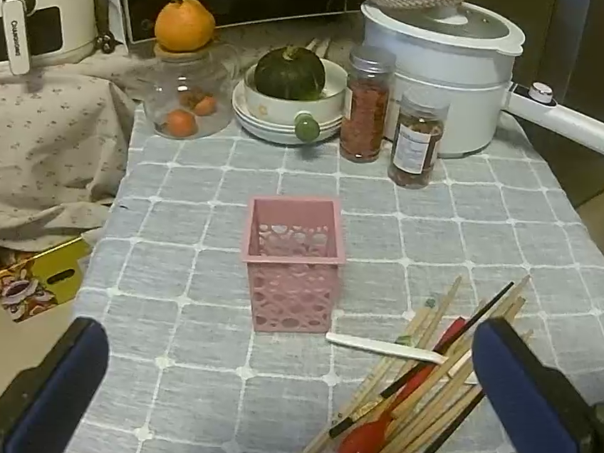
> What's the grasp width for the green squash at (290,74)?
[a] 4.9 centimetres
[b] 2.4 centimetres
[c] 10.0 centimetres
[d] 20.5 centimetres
c
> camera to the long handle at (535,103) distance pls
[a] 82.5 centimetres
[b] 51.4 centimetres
b
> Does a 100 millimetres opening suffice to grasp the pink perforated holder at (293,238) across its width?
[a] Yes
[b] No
a
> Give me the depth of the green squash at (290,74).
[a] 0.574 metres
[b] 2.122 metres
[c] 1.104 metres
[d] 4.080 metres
a
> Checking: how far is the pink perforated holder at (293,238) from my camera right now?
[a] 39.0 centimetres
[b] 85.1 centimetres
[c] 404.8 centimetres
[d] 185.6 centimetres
a
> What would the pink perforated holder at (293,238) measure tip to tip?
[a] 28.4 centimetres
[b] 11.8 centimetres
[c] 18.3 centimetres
b
